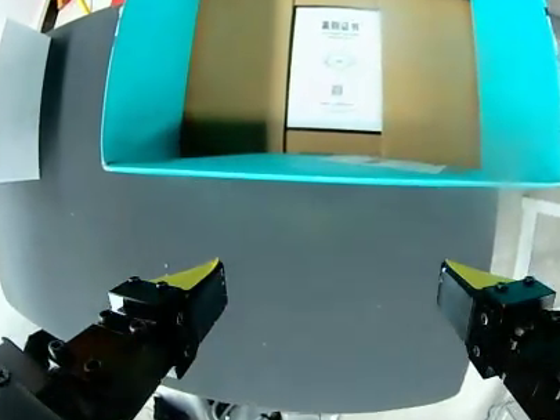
Under 6 inches from the camera, the white paper near <336, 68>? (Y/N) -> N
What's the depth of the spot at <447, 120> in this frame? -> approximately 11.8 inches
Estimate the real-world distance between the white paper near <336, 68> and the spot at <447, 120>. -> approximately 6.0 inches
The spot at <333, 384> is how far from the camera? -> approximately 15.6 inches
camera to the spot at <239, 230> distance pls -> approximately 14.7 inches
What's the depth to the spot at <235, 351>? -> approximately 16.2 inches
